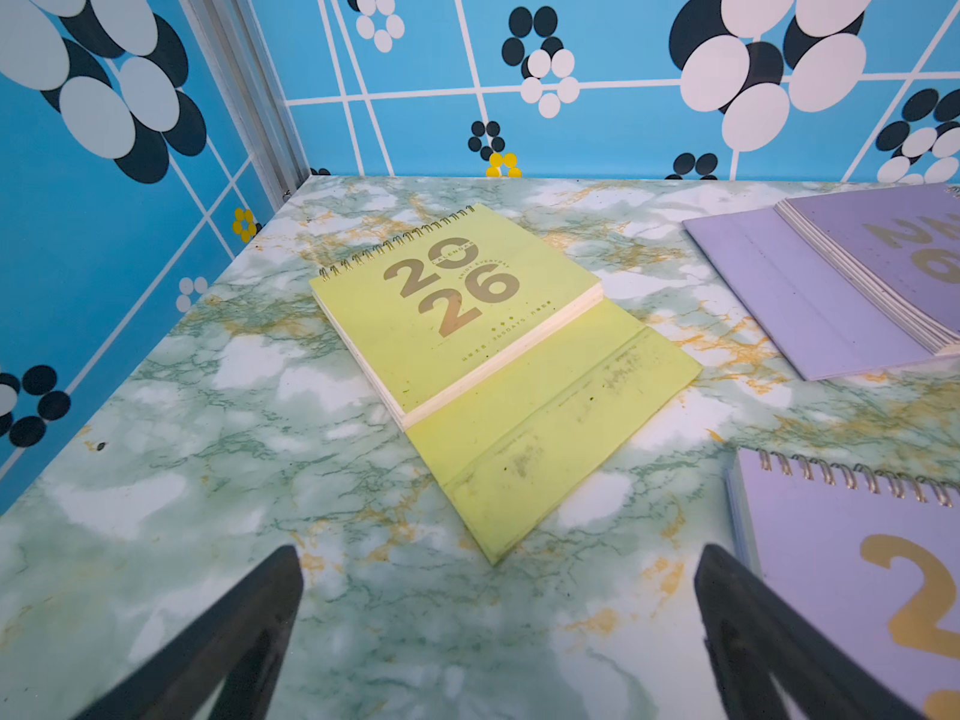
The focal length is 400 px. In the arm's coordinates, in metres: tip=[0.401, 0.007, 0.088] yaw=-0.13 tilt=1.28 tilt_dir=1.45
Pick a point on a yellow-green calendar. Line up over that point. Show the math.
Yellow-green calendar: at (455, 324)
Going straight down, the gripper lands at: (498, 652)
Offset right in the image ~ -0.023 m
Offset up in the image ~ 0.157 m
Image right, in the arm's axes = (cos(yaw), sin(yaw)) = (cos(-0.13), sin(-0.13)) = (0.992, -0.130)
Image up, in the arm's axes = (-sin(yaw), cos(yaw)) = (0.130, 0.992)
Move = offset right * image right + offset up * image up = -0.023 * (0.992, -0.130) + 0.157 * (0.130, 0.992) = (-0.002, 0.159) m
Target = tip + move = (0.401, 0.007) + (-0.002, 0.159) = (0.399, 0.166) m
Length of the move = sqrt((-0.002)**2 + 0.159**2) = 0.159 m
Already lined up (within 0.02 m)? 0.159 >= 0.02, so no
